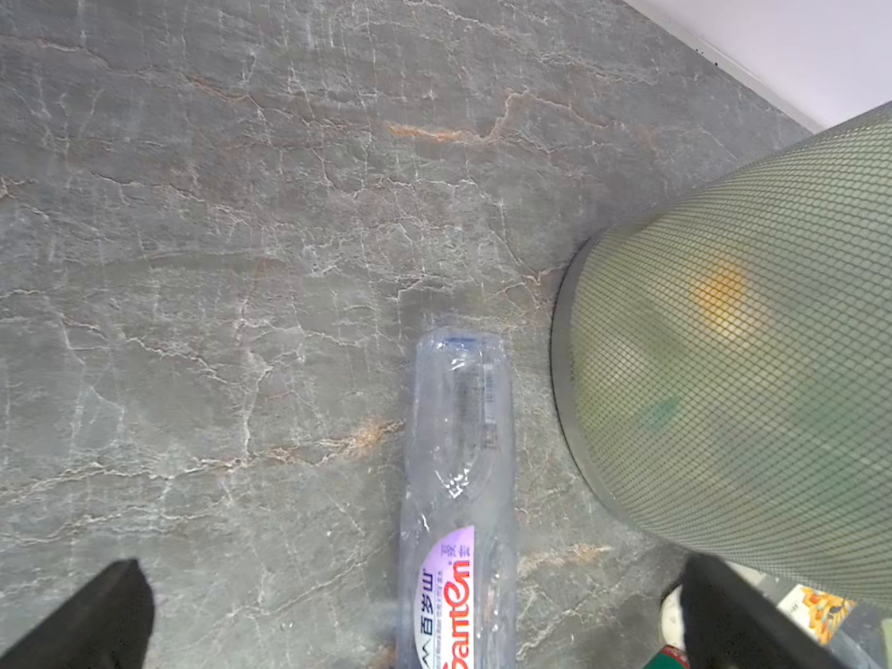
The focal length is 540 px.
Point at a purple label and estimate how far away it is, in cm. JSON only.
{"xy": [444, 604], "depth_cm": 23.4}
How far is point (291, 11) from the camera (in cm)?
30.3
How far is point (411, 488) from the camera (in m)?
0.261
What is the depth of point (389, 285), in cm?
30.3
